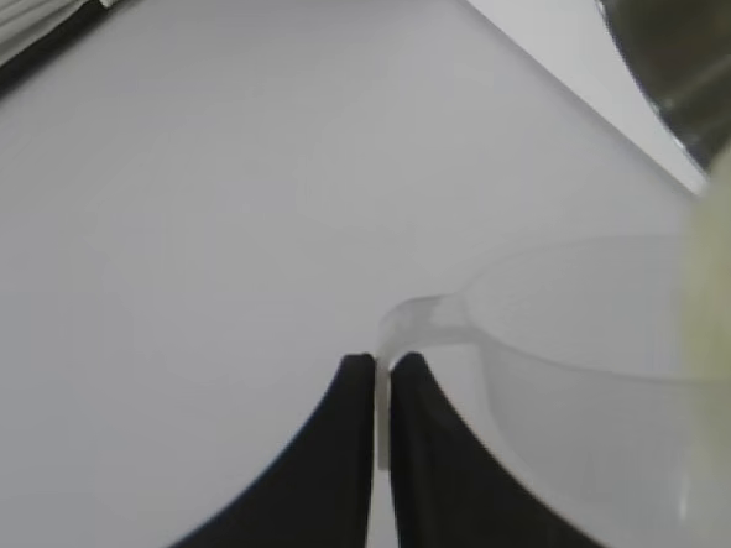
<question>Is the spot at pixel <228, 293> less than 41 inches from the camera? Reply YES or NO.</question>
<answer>YES</answer>
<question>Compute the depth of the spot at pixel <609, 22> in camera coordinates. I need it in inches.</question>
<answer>~9.3 inches</answer>
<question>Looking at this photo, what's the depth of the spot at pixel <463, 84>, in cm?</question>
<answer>~64.9 centimeters</answer>
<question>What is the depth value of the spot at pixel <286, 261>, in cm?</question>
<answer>~56.3 centimeters</answer>
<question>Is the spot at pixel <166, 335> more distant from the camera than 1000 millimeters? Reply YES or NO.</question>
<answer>NO</answer>
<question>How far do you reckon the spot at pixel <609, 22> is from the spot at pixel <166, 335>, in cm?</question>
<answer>~42.3 centimeters</answer>
